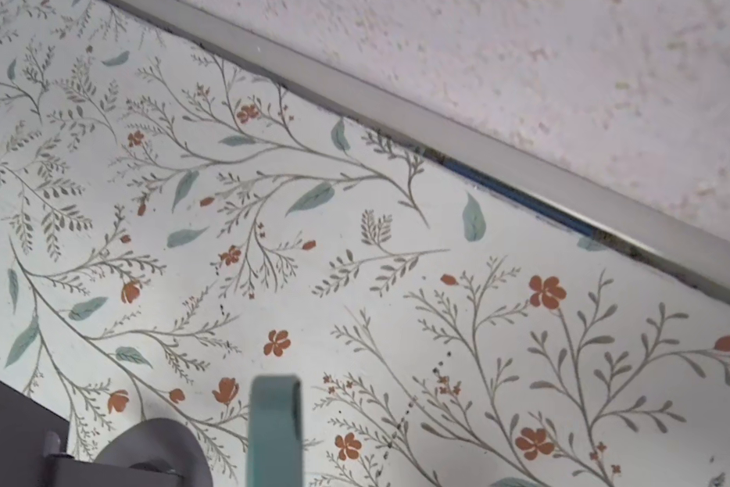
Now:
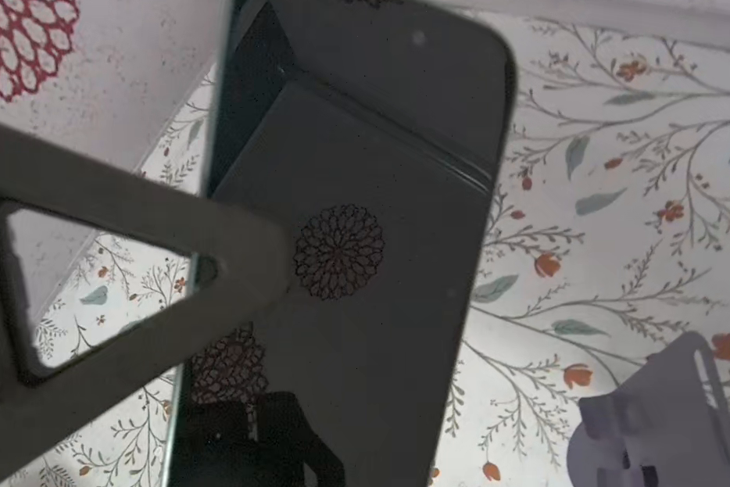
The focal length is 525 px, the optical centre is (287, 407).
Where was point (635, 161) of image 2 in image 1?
[222, 202]
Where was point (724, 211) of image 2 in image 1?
[267, 262]
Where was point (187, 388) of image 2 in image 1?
moved
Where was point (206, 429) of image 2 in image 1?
moved
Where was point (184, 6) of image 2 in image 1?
out of view
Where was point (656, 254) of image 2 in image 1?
[208, 294]
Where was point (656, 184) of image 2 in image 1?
[230, 227]
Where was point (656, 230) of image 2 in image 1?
[216, 272]
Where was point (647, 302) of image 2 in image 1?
[187, 339]
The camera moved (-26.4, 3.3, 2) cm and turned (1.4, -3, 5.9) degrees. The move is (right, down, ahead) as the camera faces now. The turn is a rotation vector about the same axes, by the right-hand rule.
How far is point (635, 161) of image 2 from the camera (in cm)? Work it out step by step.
Match in image 1: (222, 202)
Lens distortion: small, but non-square pixels can throw off triangulation
Estimated depth: about 34.1 cm
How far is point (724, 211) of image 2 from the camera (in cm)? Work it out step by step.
Match in image 1: (267, 262)
Lens distortion: small, but non-square pixels can throw off triangulation
Estimated depth: about 31.2 cm
